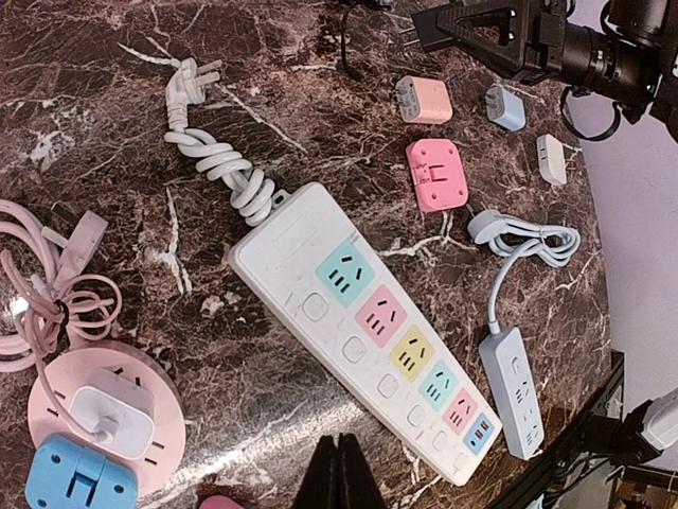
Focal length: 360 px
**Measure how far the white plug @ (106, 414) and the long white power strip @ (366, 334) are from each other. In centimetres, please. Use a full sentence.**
Going straight from the white plug @ (106, 414) to the long white power strip @ (366, 334) covers 17.0 cm.

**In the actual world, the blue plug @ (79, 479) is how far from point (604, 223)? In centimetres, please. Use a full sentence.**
The Euclidean distance from the blue plug @ (79, 479) to point (604, 223) measures 80.1 cm.

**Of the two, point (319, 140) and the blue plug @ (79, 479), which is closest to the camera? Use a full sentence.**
Between point (319, 140) and the blue plug @ (79, 479), the one closer to the camera is the blue plug @ (79, 479).

